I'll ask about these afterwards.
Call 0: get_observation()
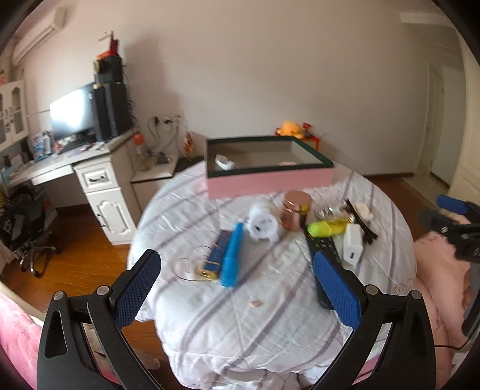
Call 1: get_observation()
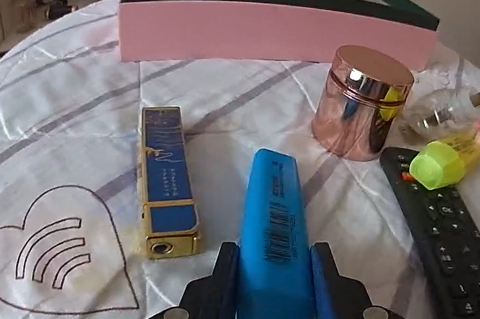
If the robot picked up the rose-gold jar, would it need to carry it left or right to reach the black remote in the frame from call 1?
right
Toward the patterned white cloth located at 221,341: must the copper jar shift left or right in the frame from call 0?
left
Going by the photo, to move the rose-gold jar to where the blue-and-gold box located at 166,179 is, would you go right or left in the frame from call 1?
left
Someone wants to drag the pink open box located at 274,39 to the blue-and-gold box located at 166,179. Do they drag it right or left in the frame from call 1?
left
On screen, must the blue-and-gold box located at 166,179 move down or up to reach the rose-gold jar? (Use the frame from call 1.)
up
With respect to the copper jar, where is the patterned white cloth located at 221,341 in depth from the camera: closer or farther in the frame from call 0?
closer
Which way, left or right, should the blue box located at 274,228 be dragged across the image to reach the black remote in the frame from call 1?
right
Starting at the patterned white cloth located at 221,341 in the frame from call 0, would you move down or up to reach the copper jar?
up
